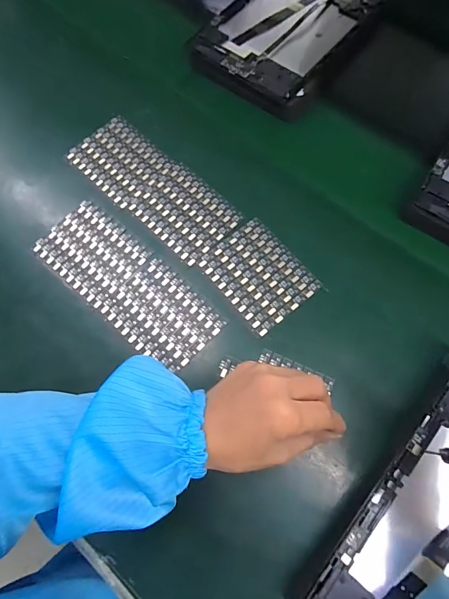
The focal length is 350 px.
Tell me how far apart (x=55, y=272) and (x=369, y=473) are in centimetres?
34.9

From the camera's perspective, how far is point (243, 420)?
0.237m

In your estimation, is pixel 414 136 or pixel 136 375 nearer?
pixel 136 375

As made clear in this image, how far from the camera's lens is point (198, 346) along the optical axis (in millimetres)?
324

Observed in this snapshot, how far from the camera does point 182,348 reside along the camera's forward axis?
0.323 m

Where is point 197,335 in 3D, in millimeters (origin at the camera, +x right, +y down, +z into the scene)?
(-26, 34, 327)

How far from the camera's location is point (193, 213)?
0.368 metres

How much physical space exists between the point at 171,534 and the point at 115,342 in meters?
0.171

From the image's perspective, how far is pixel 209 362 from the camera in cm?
31.9

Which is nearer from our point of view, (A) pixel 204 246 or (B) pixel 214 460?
(B) pixel 214 460

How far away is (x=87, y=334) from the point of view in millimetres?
333

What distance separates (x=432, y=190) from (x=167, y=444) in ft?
1.136

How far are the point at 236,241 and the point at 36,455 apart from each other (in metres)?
0.250

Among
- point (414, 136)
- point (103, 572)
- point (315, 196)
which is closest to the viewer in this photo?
point (103, 572)

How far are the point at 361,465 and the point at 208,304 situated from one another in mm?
197

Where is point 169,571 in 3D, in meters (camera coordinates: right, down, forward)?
(-0.044, 0.217, 0.274)

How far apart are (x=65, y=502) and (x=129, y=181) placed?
0.306 m

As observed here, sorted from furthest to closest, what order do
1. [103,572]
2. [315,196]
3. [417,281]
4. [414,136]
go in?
[414,136]
[315,196]
[417,281]
[103,572]

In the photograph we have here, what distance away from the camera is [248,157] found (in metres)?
0.419

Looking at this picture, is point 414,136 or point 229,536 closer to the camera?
point 229,536

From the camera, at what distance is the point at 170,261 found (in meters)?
0.351

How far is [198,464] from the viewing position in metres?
0.246

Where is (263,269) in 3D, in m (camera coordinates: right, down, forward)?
(0.039, -0.030, 0.346)
